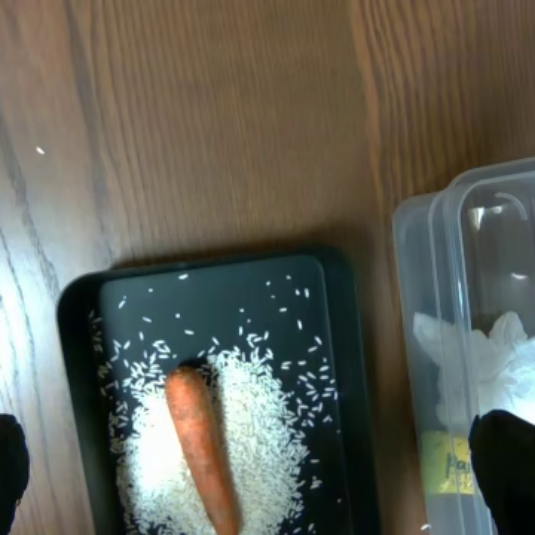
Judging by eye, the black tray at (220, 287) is 13.3 inches from the camera.
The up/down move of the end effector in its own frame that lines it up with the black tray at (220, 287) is 3.5 inches down.
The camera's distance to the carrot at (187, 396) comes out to 12.5 inches.
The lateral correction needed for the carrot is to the left.
